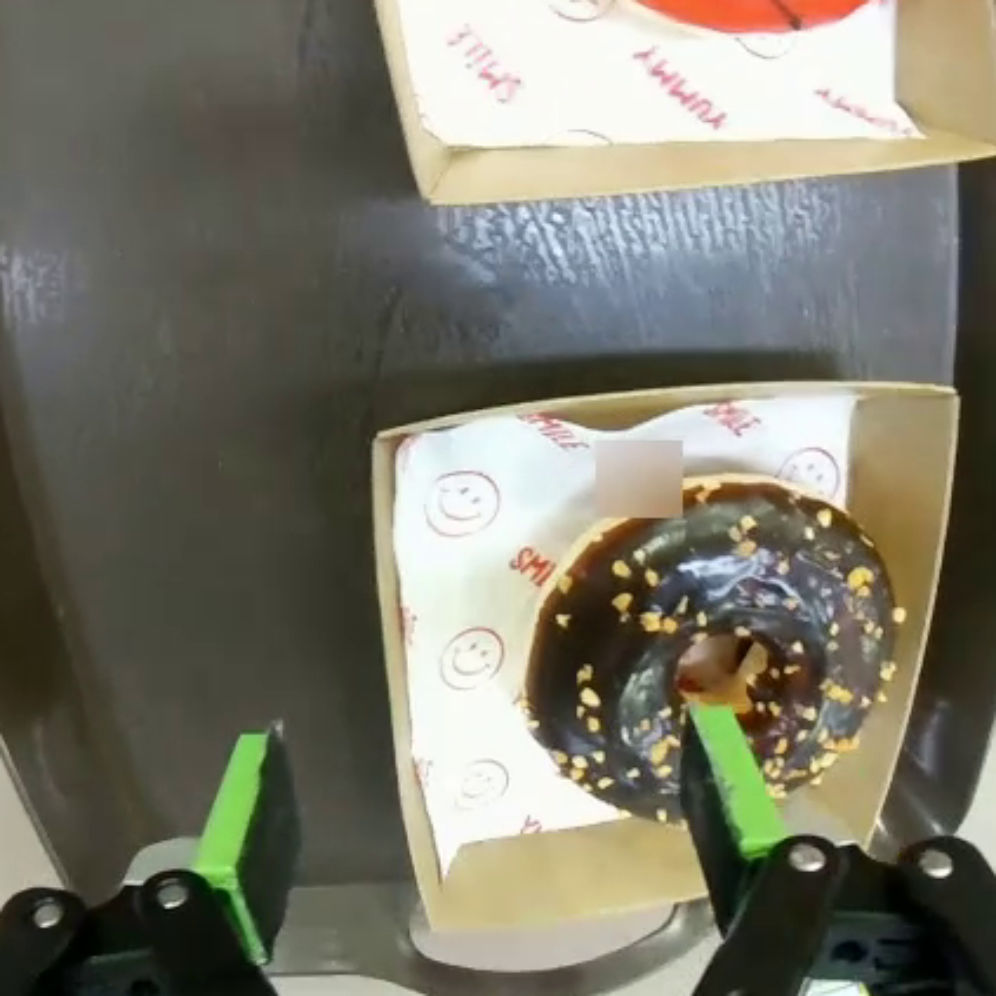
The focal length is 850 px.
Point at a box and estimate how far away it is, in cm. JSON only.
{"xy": [620, 865], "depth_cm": 22.9}
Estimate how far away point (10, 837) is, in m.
0.242
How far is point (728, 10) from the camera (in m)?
0.145
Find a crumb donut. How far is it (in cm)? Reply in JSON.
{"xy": [752, 603], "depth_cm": 18.2}
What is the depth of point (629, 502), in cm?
20.1
